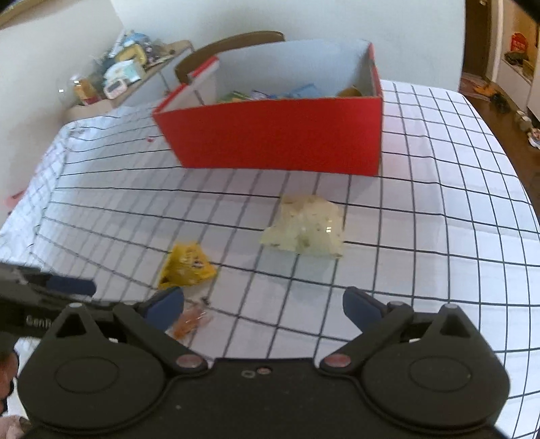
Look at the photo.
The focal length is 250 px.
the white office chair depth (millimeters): No white office chair in view
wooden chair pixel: (233, 42)
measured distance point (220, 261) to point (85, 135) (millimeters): 719
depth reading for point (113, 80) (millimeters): 714
